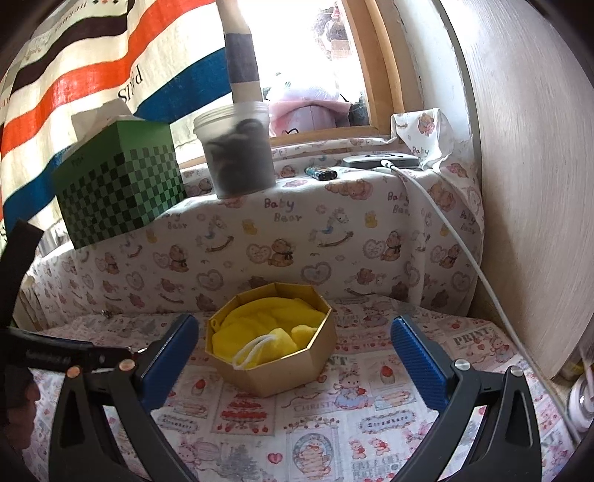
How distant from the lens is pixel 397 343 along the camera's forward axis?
0.10 m

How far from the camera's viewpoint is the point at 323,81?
1.138 feet

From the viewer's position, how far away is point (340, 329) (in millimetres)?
230

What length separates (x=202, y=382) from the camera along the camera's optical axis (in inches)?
7.18

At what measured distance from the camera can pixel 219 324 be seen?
0.23 m

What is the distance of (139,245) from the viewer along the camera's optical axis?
9.90 inches

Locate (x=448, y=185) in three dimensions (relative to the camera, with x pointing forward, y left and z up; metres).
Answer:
(0.212, -0.176, 0.074)

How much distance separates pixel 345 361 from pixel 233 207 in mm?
190

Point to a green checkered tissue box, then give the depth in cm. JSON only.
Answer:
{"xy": [119, 185], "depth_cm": 19.4}

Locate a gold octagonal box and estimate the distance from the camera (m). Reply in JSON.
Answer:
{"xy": [275, 341], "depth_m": 0.158}

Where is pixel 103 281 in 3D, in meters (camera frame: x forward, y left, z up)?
(0.276, 0.321, -0.053)

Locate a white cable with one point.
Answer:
(457, 237)

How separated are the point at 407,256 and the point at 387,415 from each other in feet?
0.61

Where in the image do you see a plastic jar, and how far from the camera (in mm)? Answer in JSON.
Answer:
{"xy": [238, 152], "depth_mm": 228}

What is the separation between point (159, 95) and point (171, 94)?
2.7 centimetres

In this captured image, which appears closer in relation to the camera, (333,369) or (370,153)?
(333,369)

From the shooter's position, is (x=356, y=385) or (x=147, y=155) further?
(x=147, y=155)

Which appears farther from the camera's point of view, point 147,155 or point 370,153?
point 370,153

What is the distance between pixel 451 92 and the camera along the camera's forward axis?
0.20 metres

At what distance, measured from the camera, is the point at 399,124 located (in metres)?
0.28

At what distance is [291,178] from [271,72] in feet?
0.87
